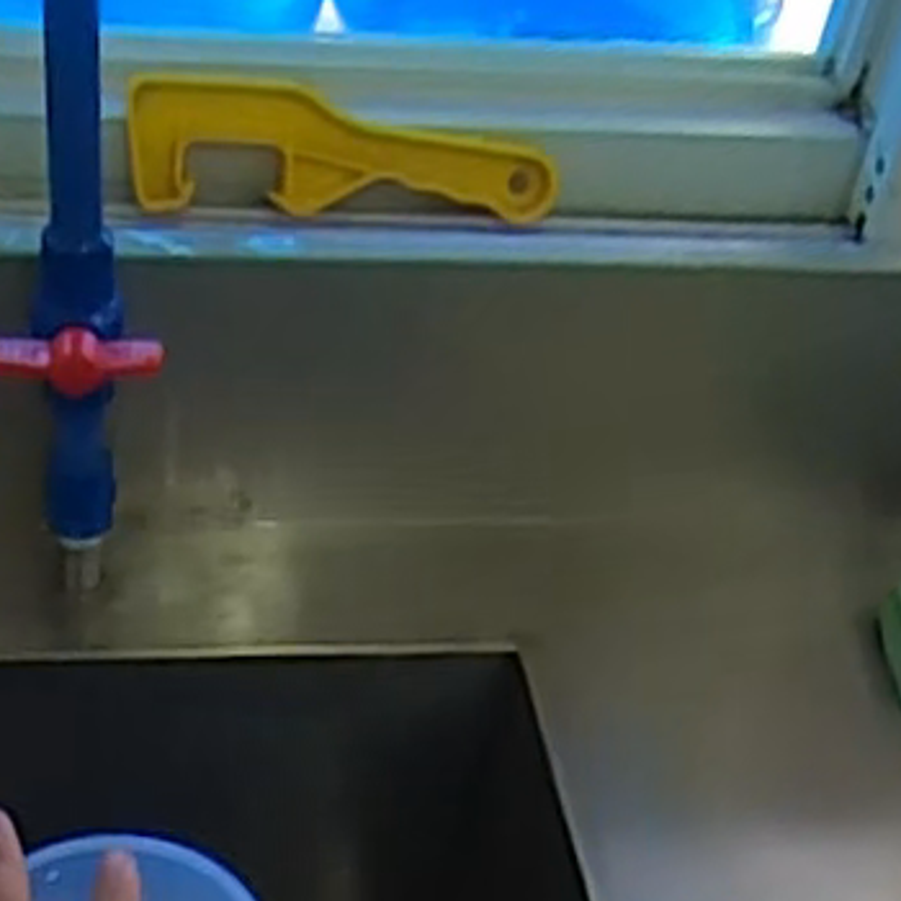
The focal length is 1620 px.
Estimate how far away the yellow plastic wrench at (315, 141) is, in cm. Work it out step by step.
Opposite edges: (127, 149), (556, 166)
Real size across the view ≈ 19.6 cm
Size in pixels = √((556 - 127)² + (166 - 149)²) = 429 px
Depth = focal length · real size / size in pixels = 1620 · 19.6 / 429 = 74.0 cm
